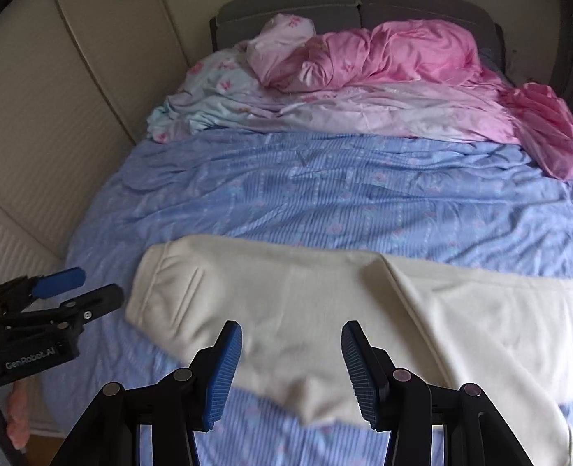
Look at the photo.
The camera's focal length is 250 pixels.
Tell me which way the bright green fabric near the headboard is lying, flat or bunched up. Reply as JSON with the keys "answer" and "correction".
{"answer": "bunched up", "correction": "The fabric near the headboard is pink and white, not bright green."}
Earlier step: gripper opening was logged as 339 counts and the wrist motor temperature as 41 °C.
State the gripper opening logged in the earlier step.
339 counts
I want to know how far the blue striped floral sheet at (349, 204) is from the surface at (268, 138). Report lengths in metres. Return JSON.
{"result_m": 0.272}
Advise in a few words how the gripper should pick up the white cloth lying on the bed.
Pinch an edge and lift gently.
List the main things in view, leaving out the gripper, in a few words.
Bed, headboard, blue sheet, white cloth, pink fabric.
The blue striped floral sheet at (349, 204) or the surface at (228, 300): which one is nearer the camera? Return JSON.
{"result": "surface at (228, 300)"}
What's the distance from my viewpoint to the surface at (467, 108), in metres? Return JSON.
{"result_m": 0.439}
